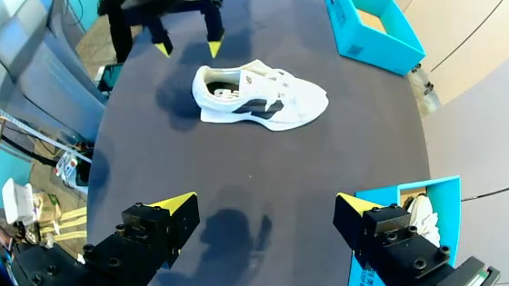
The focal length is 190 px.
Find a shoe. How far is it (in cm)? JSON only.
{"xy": [259, 96], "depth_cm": 33.8}
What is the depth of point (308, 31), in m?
0.562
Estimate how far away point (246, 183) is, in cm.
37.1
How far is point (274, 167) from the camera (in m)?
0.392
